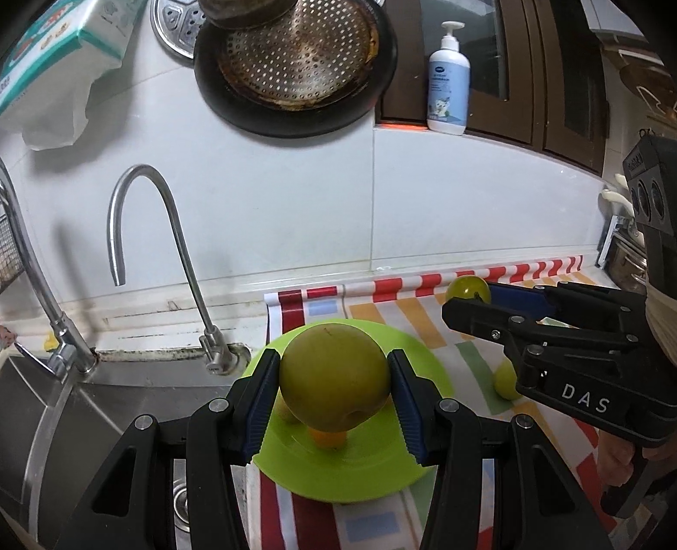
[request] Quick one: depth of point <204, 177>? Reply in plain English.
[reply] Around 28.0 centimetres.
[request] Distance from camera to point <365, 458>: does it exceed 9.3 centimetres?
[reply] yes
[request] Is point <491, 248> located more distant from the camera compared to the smaller orange near <328, 439>?
[reply] yes
